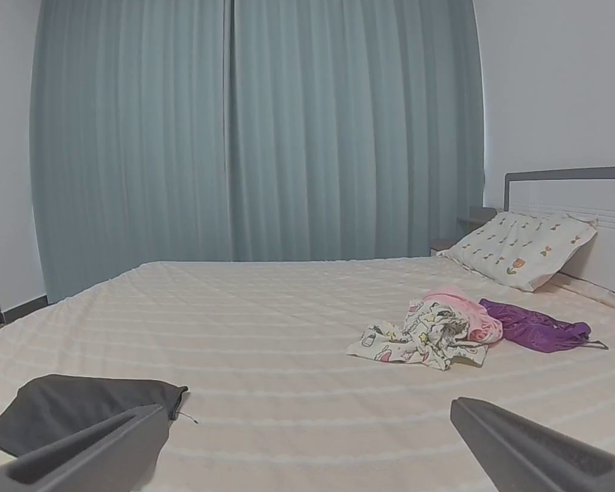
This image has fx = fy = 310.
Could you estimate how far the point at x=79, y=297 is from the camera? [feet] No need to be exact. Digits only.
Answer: 3
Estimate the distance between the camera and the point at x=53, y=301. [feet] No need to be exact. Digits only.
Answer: 7
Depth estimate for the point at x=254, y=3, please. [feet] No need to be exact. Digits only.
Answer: 6
